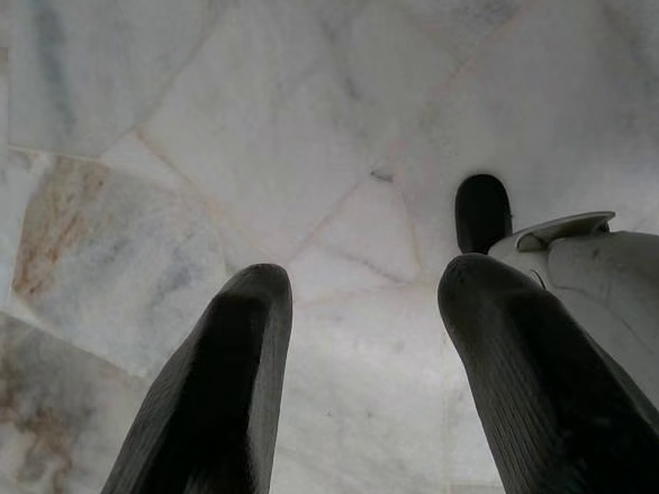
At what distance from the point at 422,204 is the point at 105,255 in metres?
0.542

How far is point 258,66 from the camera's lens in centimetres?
68.1

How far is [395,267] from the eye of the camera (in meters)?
0.681

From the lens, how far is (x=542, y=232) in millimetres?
367

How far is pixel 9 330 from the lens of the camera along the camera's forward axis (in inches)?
34.15

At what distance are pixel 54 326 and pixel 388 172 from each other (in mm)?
667

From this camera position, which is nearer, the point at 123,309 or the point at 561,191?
the point at 561,191

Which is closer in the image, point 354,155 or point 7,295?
point 354,155

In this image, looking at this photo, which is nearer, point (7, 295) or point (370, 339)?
point (370, 339)

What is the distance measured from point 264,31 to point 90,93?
31.6cm

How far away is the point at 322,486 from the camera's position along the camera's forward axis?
0.765 meters

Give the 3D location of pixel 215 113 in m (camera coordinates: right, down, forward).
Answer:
(-0.176, -0.205, 0.706)

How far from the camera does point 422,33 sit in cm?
62.7

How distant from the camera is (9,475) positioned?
924mm

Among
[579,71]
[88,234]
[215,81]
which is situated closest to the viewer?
[579,71]

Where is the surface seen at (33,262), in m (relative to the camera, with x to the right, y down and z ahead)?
(-0.536, 0.027, 0.831)

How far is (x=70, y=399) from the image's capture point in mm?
863

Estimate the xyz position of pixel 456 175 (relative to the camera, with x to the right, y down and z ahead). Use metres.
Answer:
(0.178, -0.101, 0.643)

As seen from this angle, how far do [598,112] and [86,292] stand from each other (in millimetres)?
858

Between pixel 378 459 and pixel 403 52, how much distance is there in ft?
2.050

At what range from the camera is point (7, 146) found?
0.809 metres

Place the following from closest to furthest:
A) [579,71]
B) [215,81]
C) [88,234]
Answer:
[579,71], [215,81], [88,234]

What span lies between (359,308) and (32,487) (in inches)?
30.59
